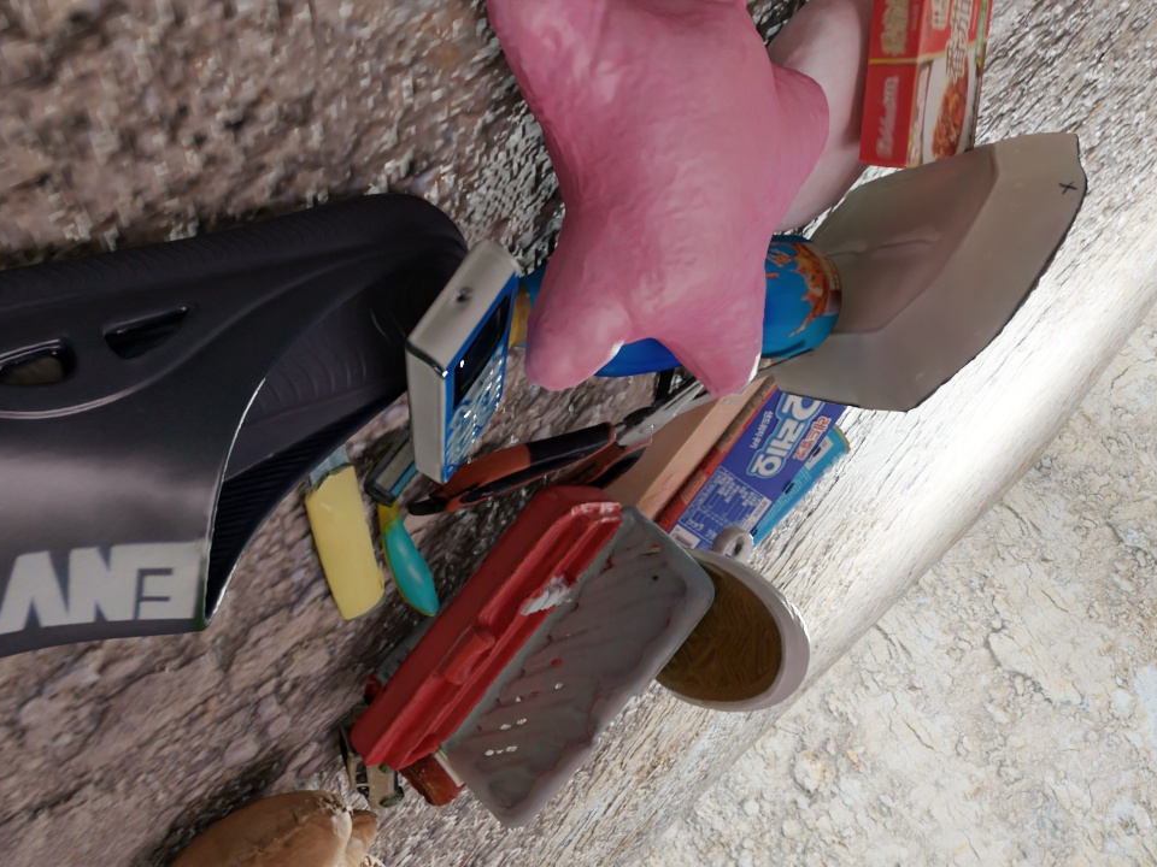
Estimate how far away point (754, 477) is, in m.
0.762
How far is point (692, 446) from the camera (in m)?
0.725
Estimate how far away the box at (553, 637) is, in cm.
61.6
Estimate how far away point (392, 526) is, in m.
0.528
